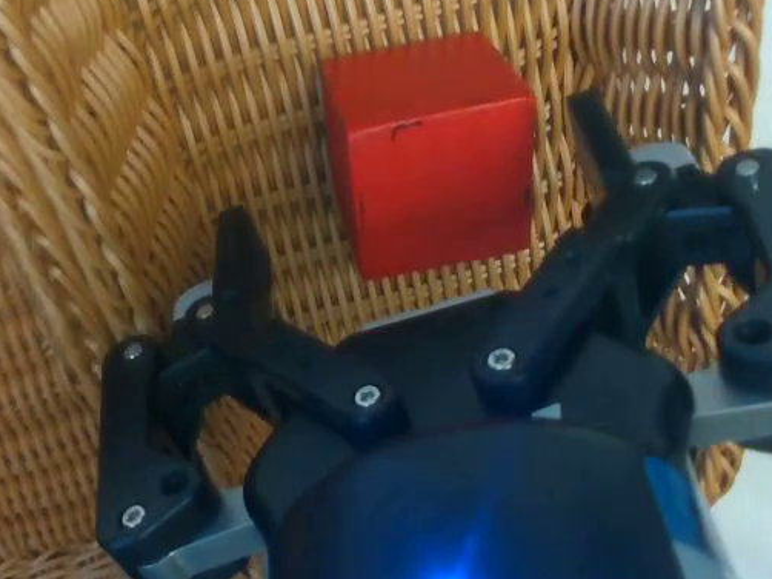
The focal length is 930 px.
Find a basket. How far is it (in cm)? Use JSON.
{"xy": [26, 145], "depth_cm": 23.5}
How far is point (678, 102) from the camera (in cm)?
26.9
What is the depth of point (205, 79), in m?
0.283
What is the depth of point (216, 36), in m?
0.275
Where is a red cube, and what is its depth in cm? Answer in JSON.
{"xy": [434, 119], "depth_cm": 23.8}
